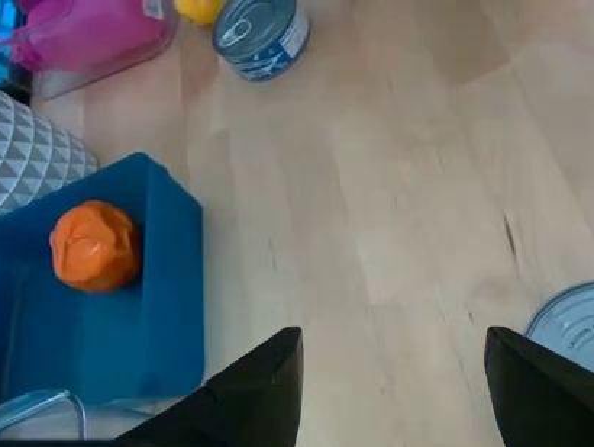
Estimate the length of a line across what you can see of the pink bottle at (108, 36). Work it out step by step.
Actual size: about 17.5 cm
Edge pixels: (16, 36), (170, 36)
Size in the image = 170 - 16 = 154 px
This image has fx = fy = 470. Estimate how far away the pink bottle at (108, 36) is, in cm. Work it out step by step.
Distance = focal length * actual size / size in the image = 470 * 17.5 / 154 = 53.4 cm
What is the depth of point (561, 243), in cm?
27.7
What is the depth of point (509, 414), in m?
0.09
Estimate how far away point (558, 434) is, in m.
0.07
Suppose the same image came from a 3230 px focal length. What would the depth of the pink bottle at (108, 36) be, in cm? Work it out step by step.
Distance = focal length * actual size / size in the image = 3230 * 17.5 / 154 = 367.0 cm
